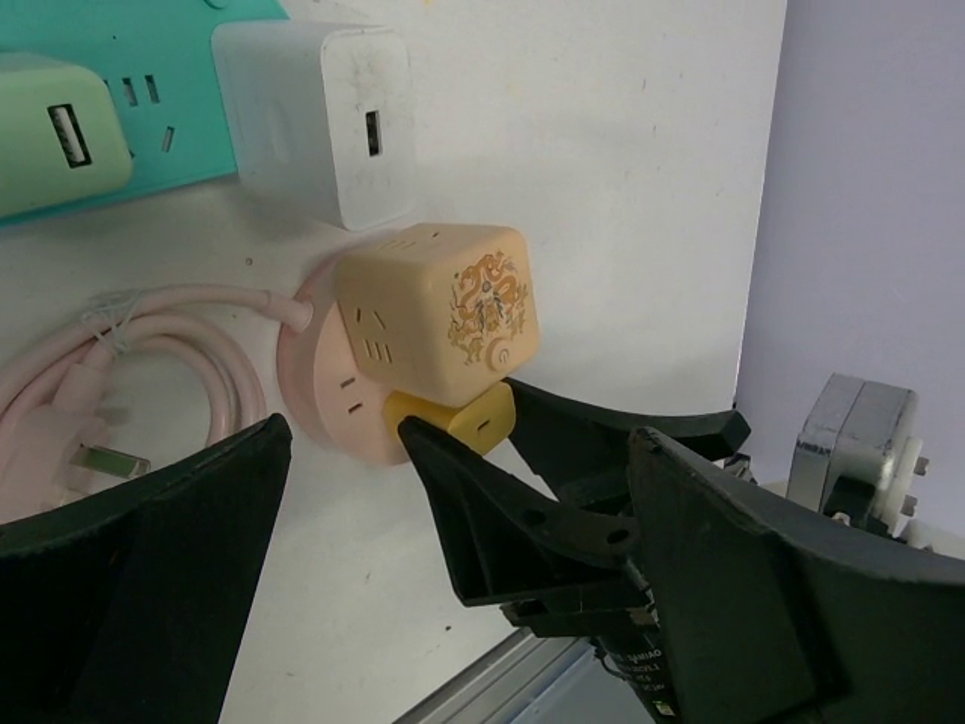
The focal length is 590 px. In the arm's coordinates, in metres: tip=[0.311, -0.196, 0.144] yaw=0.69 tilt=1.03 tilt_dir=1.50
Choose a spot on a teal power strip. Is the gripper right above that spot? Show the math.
Teal power strip: pixel (148, 46)
Spot straight below the gripper: (216, 361)
Offset right in the picture ~ -0.030 m
Offset up in the picture ~ 0.102 m
Picture right, in the arm's axes = (cos(yaw), sin(yaw)) = (cos(0.69), sin(0.69)) = (0.771, 0.637)
Picture up, in the arm's axes = (-sin(yaw), cos(yaw)) = (-0.637, 0.771)
Move = offset right * picture right + offset up * picture up = -0.030 * (0.771, 0.637) + 0.102 * (-0.637, 0.771) = (-0.088, 0.060) m
Target = tip + move = (0.311, -0.196) + (-0.088, 0.060) = (0.223, -0.136) m
Length of the move = sqrt((-0.088)**2 + 0.060**2) = 0.107 m
Lined up (within 0.02 m)? 0.107 >= 0.02, so no
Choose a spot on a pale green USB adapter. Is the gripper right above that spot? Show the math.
Pale green USB adapter: pixel (65, 151)
Spot straight below the gripper: (216, 361)
Offset right in the picture ~ -0.063 m
Offset up in the picture ~ 0.066 m
Picture right, in the arm's axes = (cos(yaw), sin(yaw)) = (cos(0.69), sin(0.69)) = (0.771, 0.637)
Picture up, in the arm's axes = (-sin(yaw), cos(yaw)) = (-0.637, 0.771)
Move = offset right * picture right + offset up * picture up = -0.063 * (0.771, 0.637) + 0.066 * (-0.637, 0.771) = (-0.091, 0.011) m
Target = tip + move = (0.311, -0.196) + (-0.091, 0.011) = (0.220, -0.185) m
Length of the move = sqrt((-0.091)**2 + 0.011**2) = 0.092 m
Lined up (within 0.02 m)? 0.092 >= 0.02, so no
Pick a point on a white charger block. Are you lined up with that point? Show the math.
White charger block: pixel (317, 94)
Spot straight below the gripper: (216, 361)
Offset right in the picture ~ -0.007 m (measured parallel to the ground, though from here the point appears right of the landing spot)
Offset up in the picture ~ 0.085 m
Picture right, in the arm's axes = (cos(yaw), sin(yaw)) = (cos(0.69), sin(0.69)) = (0.771, 0.637)
Picture up, in the arm's axes = (-sin(yaw), cos(yaw)) = (-0.637, 0.771)
Move = offset right * picture right + offset up * picture up = -0.007 * (0.771, 0.637) + 0.085 * (-0.637, 0.771) = (-0.060, 0.061) m
Target = tip + move = (0.311, -0.196) + (-0.060, 0.061) = (0.251, -0.135) m
Length of the move = sqrt((-0.060)**2 + 0.061**2) = 0.086 m
Lined up (within 0.02 m)? 0.086 >= 0.02, so no
